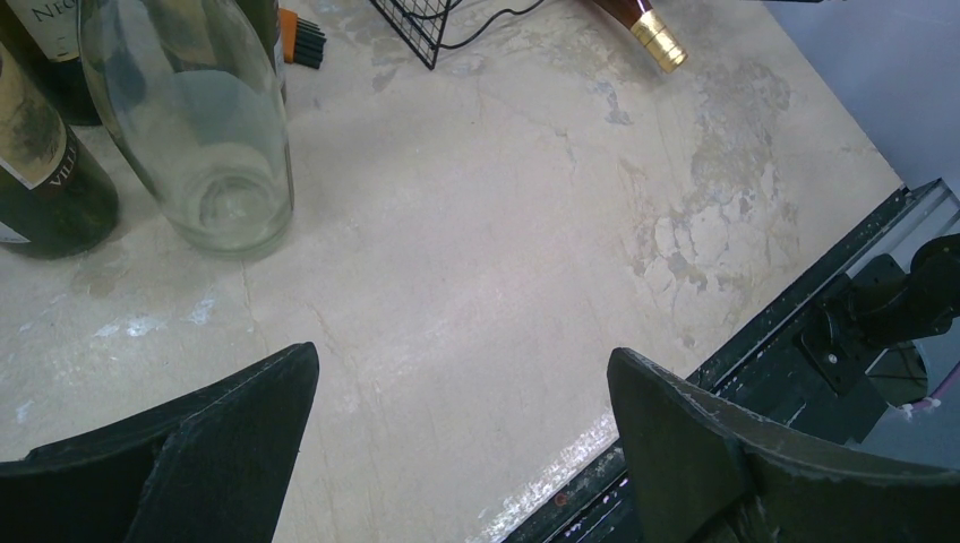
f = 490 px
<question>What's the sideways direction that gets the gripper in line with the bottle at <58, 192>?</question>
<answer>left</answer>
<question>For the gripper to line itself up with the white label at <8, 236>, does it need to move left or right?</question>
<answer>left</answer>
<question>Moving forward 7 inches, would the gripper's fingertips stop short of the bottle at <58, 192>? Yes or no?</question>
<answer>no</answer>
